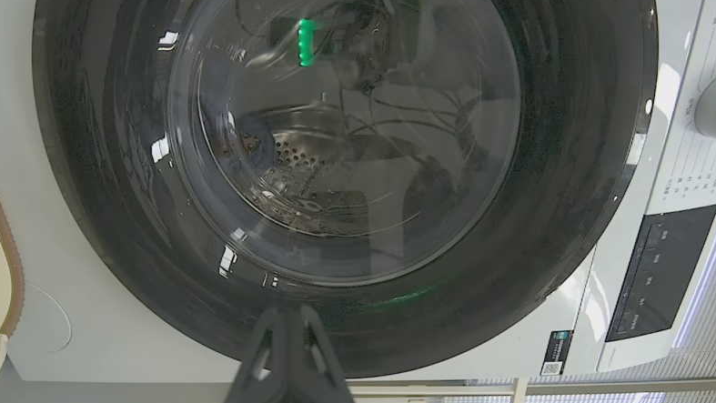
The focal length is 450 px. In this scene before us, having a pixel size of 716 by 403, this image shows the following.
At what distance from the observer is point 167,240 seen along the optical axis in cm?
38.0

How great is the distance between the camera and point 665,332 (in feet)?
1.560

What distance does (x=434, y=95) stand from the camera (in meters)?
0.398

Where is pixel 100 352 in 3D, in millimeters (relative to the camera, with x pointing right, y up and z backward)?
(-304, -179, -477)

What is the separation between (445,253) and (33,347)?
0.492 meters

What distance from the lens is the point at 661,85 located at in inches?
14.69

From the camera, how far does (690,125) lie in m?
0.389

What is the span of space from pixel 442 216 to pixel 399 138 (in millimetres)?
81

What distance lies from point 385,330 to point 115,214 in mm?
266

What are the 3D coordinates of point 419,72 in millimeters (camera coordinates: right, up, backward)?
(51, 108, -393)

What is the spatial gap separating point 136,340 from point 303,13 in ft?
1.272

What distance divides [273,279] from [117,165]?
6.83 inches

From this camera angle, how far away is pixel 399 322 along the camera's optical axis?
1.370 ft

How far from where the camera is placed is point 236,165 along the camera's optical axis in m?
0.418

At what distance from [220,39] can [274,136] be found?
3.72 inches

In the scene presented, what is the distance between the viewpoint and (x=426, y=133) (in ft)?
1.348

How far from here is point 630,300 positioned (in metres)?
0.456

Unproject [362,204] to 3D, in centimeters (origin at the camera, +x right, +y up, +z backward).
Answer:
(0.4, -0.4, -43.5)
